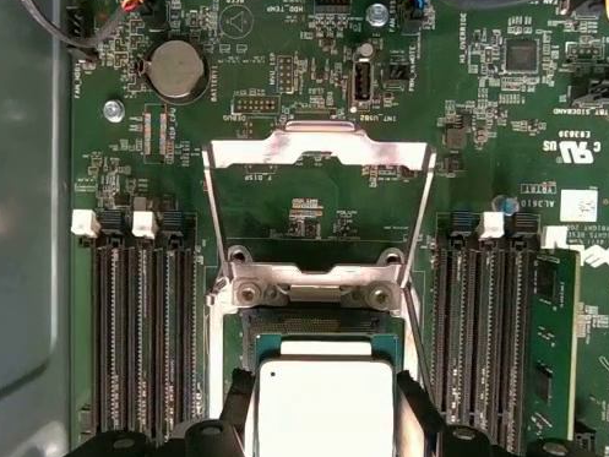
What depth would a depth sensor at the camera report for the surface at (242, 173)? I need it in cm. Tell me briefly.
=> Roughly 17.8 centimeters.
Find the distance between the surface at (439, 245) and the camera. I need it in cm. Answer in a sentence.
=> It's 17.6 centimeters away.
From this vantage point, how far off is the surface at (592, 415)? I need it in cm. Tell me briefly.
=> 18.0 centimeters.
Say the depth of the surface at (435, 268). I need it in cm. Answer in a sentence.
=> The surface at (435, 268) sits about 17.7 centimeters away.
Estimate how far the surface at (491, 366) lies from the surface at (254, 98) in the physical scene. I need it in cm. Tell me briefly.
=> Best guess: 13.0 centimeters.
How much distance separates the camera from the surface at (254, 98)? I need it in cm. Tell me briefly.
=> About 17.7 centimeters.
